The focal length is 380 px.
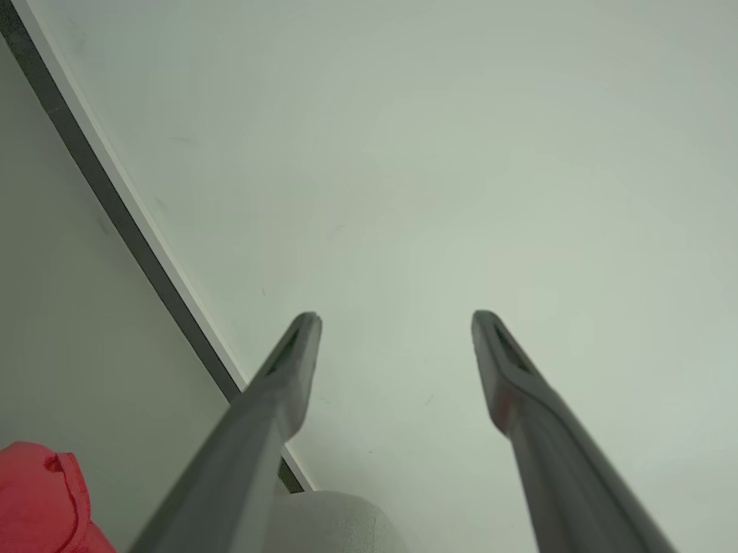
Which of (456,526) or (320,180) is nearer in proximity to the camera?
(320,180)

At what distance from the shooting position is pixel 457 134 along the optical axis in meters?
0.580

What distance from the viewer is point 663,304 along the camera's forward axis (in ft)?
2.257

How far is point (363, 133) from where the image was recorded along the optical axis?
23.03 inches

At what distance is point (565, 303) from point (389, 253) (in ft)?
1.166

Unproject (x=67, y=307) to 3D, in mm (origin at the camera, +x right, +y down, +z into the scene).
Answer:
(-442, 46, 555)

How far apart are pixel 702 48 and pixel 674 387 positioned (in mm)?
666

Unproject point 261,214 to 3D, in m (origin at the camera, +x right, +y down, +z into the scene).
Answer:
(-0.182, -0.105, 0.653)

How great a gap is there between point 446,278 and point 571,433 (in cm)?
63.5

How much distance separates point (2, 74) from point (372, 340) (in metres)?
0.712

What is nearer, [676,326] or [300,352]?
[300,352]

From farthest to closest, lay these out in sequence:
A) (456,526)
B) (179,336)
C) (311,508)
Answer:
(456,526) > (179,336) > (311,508)

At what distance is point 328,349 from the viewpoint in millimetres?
775

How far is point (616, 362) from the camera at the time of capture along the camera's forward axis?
753 millimetres

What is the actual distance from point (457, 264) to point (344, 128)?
0.300 meters

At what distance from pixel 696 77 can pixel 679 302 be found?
0.398 meters

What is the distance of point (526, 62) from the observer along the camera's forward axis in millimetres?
533

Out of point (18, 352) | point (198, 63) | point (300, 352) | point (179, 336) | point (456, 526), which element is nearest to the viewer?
point (300, 352)

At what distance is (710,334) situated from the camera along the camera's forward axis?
70.9 centimetres

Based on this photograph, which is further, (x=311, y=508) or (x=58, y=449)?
(x=311, y=508)

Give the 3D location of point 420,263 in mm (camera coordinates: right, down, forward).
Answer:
(94, -24, 678)

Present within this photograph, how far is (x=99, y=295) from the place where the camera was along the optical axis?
0.616 m

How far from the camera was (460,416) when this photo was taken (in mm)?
842
